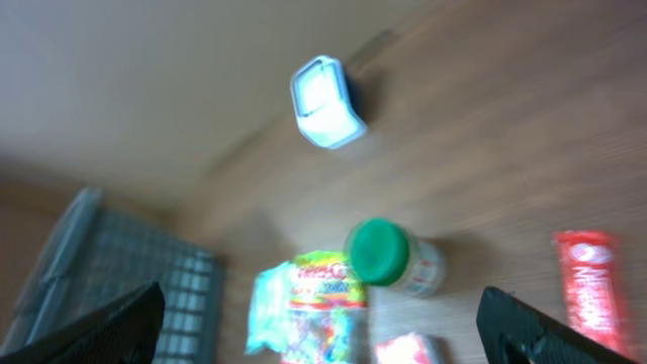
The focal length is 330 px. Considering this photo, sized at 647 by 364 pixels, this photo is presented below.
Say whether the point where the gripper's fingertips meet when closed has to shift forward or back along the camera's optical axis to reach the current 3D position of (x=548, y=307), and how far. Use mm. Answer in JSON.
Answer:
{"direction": "forward", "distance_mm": 176}

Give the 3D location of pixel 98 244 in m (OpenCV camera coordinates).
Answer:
(-0.352, 0.101, 0.516)

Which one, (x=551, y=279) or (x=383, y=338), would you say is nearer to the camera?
(x=551, y=279)

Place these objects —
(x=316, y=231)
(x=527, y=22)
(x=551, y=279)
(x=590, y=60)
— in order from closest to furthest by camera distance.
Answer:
1. (x=551, y=279)
2. (x=590, y=60)
3. (x=527, y=22)
4. (x=316, y=231)

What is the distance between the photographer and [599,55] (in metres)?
0.319

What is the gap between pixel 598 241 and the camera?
0.851 ft

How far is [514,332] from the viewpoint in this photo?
77 mm

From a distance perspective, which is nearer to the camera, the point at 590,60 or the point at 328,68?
the point at 590,60

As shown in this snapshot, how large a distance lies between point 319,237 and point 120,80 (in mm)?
507

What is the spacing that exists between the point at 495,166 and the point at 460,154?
0.046 meters

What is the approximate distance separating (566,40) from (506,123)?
10.6 cm

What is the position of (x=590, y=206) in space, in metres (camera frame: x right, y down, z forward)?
(0.231, 0.022, 0.277)

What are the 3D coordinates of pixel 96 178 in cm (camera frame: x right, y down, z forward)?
(-64.4, -0.7, 93.5)

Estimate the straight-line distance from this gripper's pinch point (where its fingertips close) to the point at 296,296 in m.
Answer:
0.380

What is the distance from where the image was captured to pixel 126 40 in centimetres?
57.3

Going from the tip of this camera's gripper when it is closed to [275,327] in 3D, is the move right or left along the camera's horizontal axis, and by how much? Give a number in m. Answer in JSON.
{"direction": "left", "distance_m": 0.063}

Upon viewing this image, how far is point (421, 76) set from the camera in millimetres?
485

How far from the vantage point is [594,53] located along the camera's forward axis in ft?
1.058

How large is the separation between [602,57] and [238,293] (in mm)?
607

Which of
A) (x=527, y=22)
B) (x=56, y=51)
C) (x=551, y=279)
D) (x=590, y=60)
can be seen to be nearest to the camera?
(x=551, y=279)

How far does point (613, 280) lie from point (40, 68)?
34.97 inches

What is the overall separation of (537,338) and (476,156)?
335 mm

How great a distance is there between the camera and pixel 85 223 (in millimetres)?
501

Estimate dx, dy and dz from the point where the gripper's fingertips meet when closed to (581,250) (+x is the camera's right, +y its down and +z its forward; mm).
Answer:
(211, 21, 168)

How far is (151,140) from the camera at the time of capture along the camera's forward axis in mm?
801

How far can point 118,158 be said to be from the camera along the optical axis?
33.70 inches
